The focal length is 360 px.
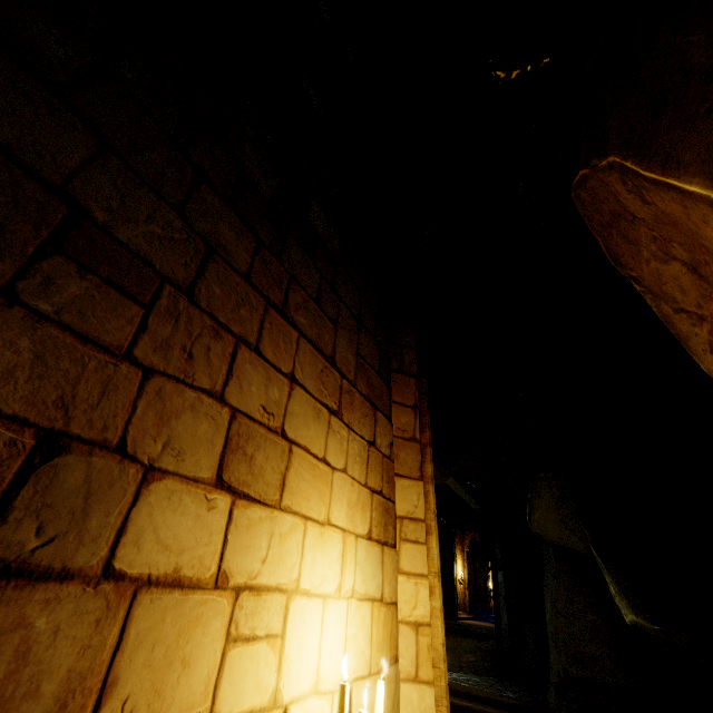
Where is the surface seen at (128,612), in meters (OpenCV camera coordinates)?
(-0.68, 0.76, 1.06)

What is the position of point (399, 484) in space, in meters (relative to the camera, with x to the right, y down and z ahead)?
(0.37, 1.09, 3.04)

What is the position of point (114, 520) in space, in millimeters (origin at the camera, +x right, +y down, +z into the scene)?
(-733, 497, 1079)

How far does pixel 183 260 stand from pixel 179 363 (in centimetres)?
46

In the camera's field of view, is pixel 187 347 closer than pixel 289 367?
Yes

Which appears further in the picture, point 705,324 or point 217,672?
point 705,324

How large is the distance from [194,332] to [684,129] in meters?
1.91

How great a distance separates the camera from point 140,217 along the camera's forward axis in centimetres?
140

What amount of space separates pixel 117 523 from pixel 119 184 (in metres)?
1.20

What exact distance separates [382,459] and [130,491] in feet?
6.68

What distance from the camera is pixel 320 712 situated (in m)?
1.66

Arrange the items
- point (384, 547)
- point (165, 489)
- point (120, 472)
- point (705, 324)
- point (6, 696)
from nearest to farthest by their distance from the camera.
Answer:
point (6, 696)
point (120, 472)
point (165, 489)
point (705, 324)
point (384, 547)

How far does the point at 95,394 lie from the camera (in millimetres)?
1106

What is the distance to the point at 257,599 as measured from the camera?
4.88 ft

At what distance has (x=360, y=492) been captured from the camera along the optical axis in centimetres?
246

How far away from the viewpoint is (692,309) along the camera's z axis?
1942 mm

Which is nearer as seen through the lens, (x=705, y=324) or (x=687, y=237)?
(x=687, y=237)

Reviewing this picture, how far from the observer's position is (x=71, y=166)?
47.2 inches

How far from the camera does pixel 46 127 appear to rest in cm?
115

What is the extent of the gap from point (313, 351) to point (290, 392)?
0.41 m

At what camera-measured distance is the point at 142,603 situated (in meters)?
1.10

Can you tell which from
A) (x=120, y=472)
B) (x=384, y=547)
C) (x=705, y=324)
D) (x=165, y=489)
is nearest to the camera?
(x=120, y=472)

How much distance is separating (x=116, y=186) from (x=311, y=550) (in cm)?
186
